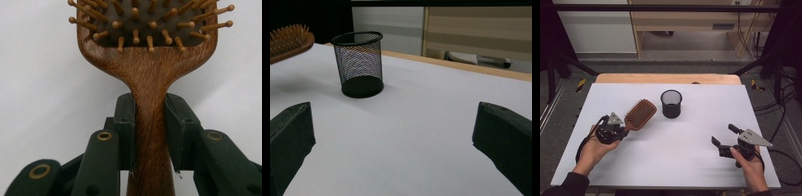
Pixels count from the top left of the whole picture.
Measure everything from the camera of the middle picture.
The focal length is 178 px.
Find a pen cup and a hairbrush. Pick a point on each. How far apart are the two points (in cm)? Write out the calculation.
Pen cup: at (360, 62), depth ≈ 29.0 cm
Hairbrush: at (278, 46), depth ≈ 31.5 cm
Gap in the image plane ≈ 15.2 cm
Depth gap = 31.5 - 29.0 = 2.5 cm
Distance = √(gap in the image plane² + depth gap²) = √(15.2² + 2.5²) = 15.4 cm
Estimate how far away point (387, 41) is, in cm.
163.4
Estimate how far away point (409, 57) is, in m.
0.535
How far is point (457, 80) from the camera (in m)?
0.355
